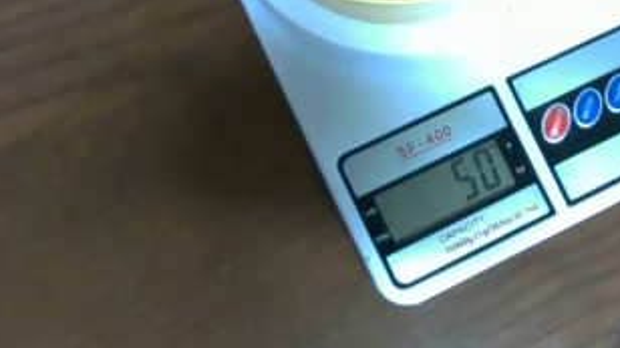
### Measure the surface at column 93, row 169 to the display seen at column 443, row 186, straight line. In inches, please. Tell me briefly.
Straight line: 5.6 inches.

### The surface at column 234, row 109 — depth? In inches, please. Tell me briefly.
Close to 11.0 inches.

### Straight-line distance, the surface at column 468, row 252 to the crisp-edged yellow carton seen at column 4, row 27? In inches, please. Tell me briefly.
I don't see any crisp-edged yellow carton in this image.

